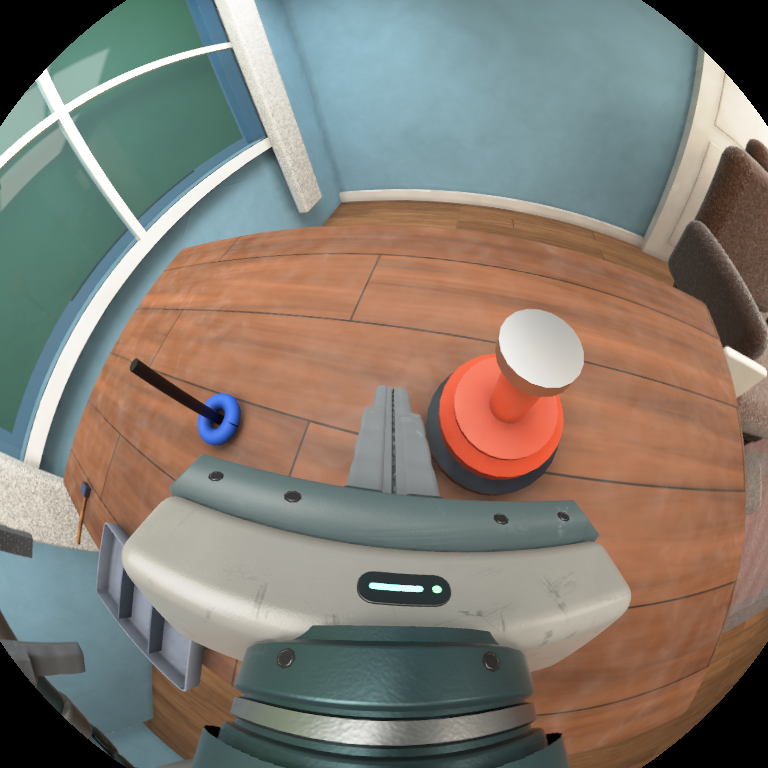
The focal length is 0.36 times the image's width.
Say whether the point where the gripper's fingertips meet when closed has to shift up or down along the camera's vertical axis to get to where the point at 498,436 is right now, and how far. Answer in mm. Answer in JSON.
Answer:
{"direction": "down", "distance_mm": 21}

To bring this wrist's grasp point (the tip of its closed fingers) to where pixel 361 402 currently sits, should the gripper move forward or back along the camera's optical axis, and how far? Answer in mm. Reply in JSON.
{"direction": "forward", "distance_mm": 50}

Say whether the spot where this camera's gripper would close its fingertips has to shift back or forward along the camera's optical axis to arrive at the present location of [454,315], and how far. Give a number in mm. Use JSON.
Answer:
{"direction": "forward", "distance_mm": 78}

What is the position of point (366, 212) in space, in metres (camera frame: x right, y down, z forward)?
(-0.140, -1.369, 1.934)

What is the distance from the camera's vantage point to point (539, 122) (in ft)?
3.384

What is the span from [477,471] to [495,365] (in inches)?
3.01

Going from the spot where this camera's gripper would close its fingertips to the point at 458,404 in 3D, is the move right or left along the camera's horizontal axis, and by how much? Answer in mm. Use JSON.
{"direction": "right", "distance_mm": 45}

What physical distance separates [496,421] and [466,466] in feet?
0.123

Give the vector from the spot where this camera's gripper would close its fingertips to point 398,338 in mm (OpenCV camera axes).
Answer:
(10, -60, 75)

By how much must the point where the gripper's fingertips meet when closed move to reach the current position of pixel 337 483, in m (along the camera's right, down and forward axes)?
(-0.045, 0.072, 0.019)

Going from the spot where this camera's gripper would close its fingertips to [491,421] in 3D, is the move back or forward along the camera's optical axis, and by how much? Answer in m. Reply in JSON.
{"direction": "back", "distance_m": 0.034}

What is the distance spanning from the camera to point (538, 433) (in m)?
0.164

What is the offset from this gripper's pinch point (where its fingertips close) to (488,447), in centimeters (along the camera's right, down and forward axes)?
(6.2, 2.7, -4.1)

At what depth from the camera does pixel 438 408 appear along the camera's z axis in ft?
0.728

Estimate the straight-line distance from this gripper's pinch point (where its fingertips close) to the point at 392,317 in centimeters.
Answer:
12.3

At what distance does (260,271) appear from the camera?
0.386m

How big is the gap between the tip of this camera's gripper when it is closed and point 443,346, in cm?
9.7

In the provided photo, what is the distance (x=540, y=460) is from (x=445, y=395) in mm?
83

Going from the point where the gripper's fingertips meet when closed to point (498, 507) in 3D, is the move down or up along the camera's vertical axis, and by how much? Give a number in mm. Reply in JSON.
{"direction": "down", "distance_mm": 24}

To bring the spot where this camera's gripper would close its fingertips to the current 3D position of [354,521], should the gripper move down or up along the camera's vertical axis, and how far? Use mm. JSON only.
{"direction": "down", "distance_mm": 21}
